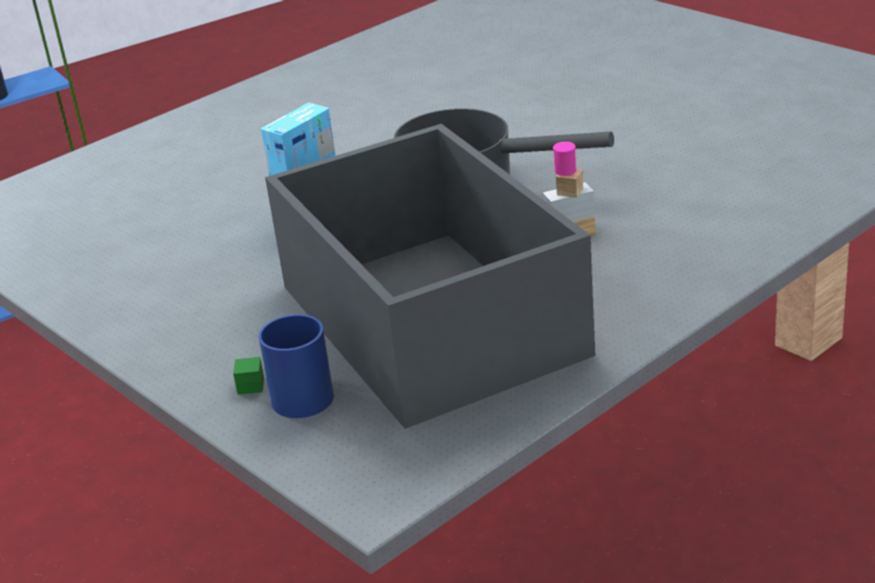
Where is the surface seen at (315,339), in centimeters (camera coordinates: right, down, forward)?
(-14.1, 5.5, 160.5)

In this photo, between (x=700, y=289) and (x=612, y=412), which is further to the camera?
(x=612, y=412)

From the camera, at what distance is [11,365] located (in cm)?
351.3

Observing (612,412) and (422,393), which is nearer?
(422,393)

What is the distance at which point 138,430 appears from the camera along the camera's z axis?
3227 millimetres

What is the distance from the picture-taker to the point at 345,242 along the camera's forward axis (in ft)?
6.238

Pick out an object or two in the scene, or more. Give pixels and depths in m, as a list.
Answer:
- mug [298, 367]: 1.605 m
- cylinder [564, 158]: 1.879 m

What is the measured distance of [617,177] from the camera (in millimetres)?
2085

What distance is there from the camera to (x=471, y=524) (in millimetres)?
2842

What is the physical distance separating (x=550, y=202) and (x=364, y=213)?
25.6 cm

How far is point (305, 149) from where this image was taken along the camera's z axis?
194.8 centimetres

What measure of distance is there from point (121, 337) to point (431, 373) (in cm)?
47.9

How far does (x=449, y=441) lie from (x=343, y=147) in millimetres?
814

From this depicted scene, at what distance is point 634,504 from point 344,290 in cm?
137.8

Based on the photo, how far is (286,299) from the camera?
1.875 metres

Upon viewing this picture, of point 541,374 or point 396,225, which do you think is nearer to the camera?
point 541,374

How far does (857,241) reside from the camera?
363.8 cm

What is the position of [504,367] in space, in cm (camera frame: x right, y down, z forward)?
(7.9, 9.0, 163.5)
